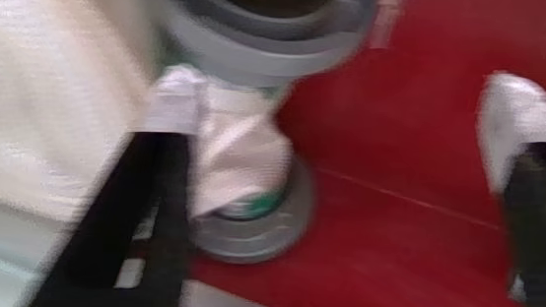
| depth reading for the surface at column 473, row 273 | 49cm |
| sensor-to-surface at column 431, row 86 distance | 39cm |
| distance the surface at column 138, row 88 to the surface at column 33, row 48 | 5cm |
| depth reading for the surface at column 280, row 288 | 48cm |
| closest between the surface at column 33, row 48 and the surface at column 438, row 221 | the surface at column 33, row 48 |
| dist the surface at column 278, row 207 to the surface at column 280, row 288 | 6cm |
